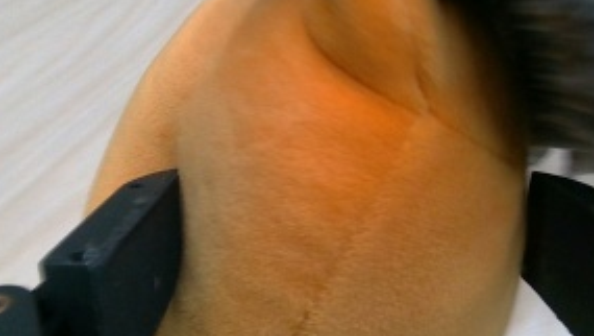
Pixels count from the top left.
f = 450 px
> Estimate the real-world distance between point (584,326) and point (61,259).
Roughly 8.5 centimetres in a straight line.
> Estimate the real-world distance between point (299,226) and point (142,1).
Roughly 32.2 centimetres in a straight line.
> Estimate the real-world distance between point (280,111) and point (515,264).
Roughly 5.6 centimetres in a straight line.
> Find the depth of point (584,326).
That's 7.7 centimetres.
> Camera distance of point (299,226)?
7.6 centimetres.
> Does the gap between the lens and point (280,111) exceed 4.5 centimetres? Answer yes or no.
yes
